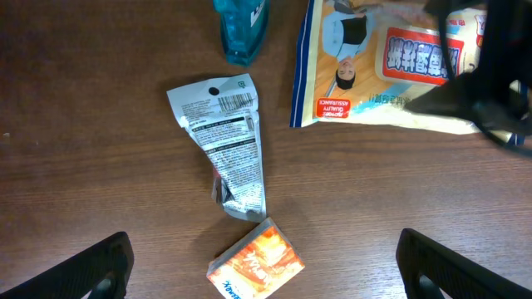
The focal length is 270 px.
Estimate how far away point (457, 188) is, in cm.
28.0
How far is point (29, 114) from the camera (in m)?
0.248
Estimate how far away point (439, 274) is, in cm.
7.3
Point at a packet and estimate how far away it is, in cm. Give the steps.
Position in the image: (214, 103)
Edge pixels: (207, 80), (251, 220)
Size in the image = √((251 - 207)² + (220 - 80)²) = 147 px
Physical size ≈ 13.7 cm
Distance from the camera = focal length × physical size / size in the image = 270 × 13.7 / 147 = 25.2 cm
